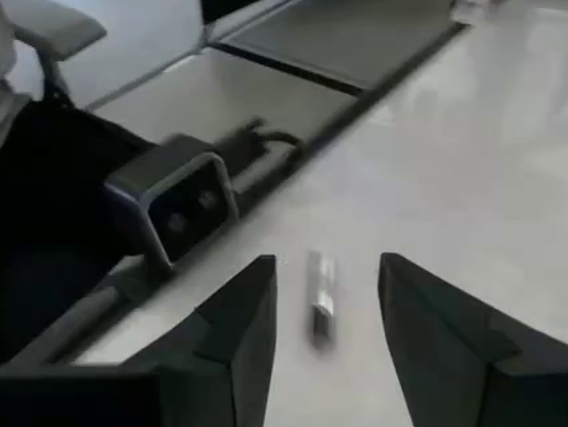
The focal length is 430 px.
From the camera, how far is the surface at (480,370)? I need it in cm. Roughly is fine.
around 6 cm

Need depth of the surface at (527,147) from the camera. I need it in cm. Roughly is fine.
around 27 cm

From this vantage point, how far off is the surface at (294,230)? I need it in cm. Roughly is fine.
around 23 cm

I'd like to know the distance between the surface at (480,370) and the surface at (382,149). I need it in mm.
around 231 mm

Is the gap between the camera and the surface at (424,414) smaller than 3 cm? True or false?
false

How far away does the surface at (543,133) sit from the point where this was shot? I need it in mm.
around 277 mm

